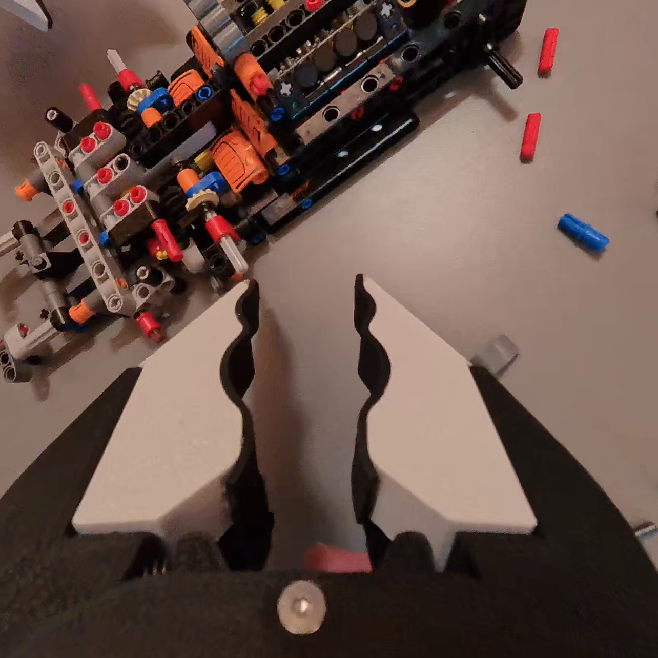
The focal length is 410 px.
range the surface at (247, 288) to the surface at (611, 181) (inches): 5
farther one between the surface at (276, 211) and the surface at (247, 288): surface at (276, 211)
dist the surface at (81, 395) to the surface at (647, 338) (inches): 8
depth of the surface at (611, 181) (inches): 6
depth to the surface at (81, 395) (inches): 7
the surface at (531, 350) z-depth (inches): 5
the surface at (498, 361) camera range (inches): 5
